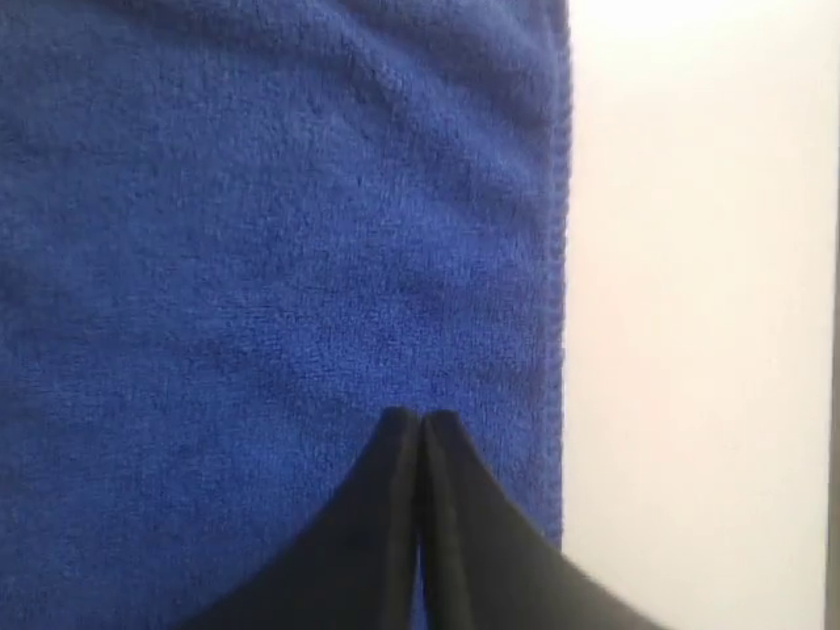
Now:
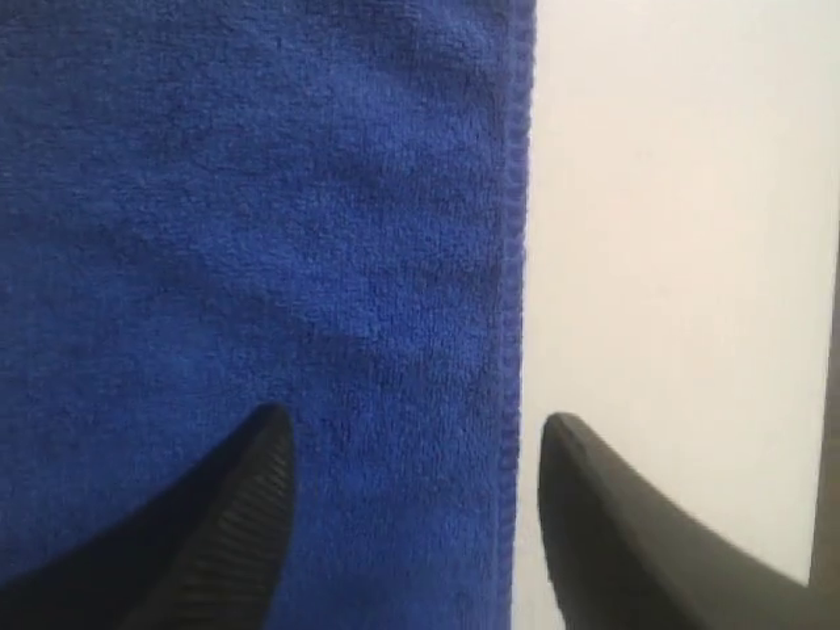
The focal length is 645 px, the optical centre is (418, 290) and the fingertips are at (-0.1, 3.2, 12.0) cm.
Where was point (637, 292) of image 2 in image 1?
[661, 387]
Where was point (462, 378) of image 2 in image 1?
[512, 467]
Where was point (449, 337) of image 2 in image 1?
[500, 430]
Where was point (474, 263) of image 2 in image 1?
[520, 364]
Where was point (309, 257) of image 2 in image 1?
[380, 362]
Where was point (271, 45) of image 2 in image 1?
[352, 183]
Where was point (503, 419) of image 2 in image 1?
[548, 504]
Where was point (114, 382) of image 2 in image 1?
[214, 478]
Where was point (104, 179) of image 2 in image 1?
[212, 300]
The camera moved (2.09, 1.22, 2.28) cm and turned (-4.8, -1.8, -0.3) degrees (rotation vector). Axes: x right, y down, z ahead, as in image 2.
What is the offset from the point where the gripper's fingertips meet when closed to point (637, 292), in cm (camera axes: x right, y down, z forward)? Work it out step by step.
Same point in image 1: (661, 387)
Lens distortion: small
Corrected for the turn = (661, 387) rotated by (4.8, 1.8, 0.3) degrees = (682, 334)
Disparity in x = 682 - 637 = 45 px
Pixels from centre = 682 - 418 = 264 px
Depth = (focal length * move right - pixels from centre * move ahead) / disparity = (645 * 2.09 - 264 * 2.28) / 45 = (1348.05 - 601.92) / 45 = 746.13 / 45 = 16.6 cm
Right of the camera = (x - centre x) * depth / focal length = (637 - 418) * 16.6 / 645 = 5.6 cm
Down from the camera = (y - centre y) * depth / focal length = (292 - 290) * 16.6 / 645 = 0.1 cm
Offset = (right, down, depth) - fingertips = (5.6, 0.1, 16.6) - (-0.1, 3.2, 12.0) = (5.7, -3.1, 4.6) cm
Is that point where the fingertips would close? no
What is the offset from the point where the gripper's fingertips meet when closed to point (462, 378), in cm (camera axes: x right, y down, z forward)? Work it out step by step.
Same point in image 1: (512, 467)
Lens distortion: small
Corrected for the turn = (512, 467) rotated by (4.8, 1.8, 0.3) degrees = (530, 411)
Disparity in x = 530 - 462 = 68 px
Pixels from centre = 530 - 418 = 112 px
Depth = (focal length * move right - pixels from centre * move ahead) / disparity = (645 * 2.09 - 112 * 2.28) / 68 = (1348.05 - 255.36) / 68 = 1092.69 / 68 = 16.1 cm
Right of the camera = (x - centre x) * depth / focal length = (462 - 418) * 16.1 / 645 = 1.1 cm
Down from the camera = (y - centre y) * depth / focal length = (378 - 290) * 16.1 / 645 = 2.2 cm
Offset = (right, down, depth) - fingertips = (1.1, 2.2, 16.1) - (-0.1, 3.2, 12.0) = (1.2, -1.0, 4.1) cm
Is that point where the fingertips would close? no
